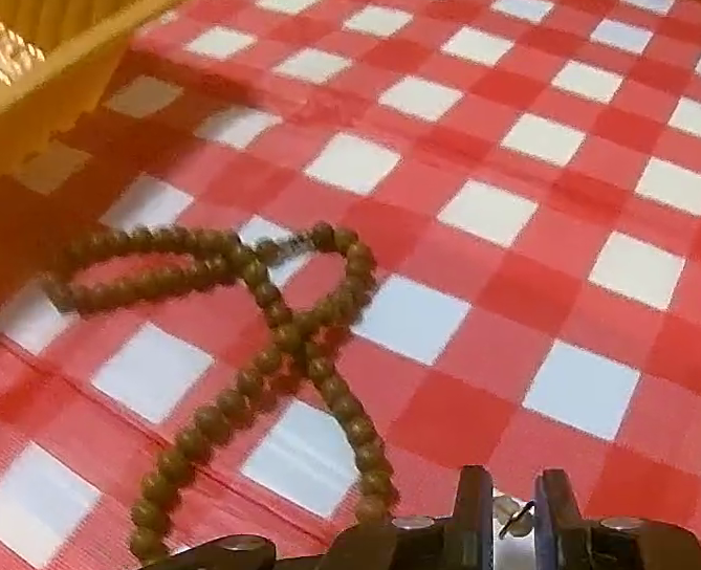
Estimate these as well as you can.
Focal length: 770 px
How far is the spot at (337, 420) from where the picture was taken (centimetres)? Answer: 20.7 cm
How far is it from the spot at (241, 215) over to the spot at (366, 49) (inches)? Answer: 4.9 in
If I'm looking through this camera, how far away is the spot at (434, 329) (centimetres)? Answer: 23.2 cm
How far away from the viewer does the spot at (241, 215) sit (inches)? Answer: 10.7 in
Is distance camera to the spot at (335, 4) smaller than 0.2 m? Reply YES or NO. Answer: NO
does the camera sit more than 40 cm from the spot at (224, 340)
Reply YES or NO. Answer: NO
